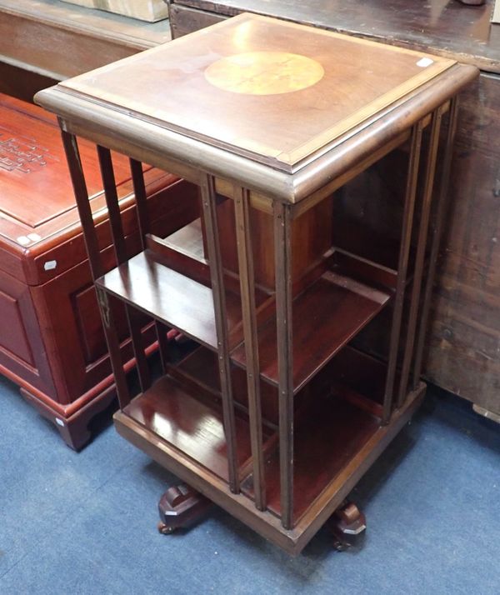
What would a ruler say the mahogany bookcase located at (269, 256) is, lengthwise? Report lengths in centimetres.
Around 87.4 centimetres.

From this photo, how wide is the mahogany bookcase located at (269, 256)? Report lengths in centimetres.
Around 57.6 centimetres.

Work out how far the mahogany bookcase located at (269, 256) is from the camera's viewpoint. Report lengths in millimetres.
Around 1698 millimetres.

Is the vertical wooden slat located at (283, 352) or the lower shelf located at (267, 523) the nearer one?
The vertical wooden slat.

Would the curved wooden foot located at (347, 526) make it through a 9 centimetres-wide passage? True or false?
True.

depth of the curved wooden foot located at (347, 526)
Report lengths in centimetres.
Around 185.3 centimetres.

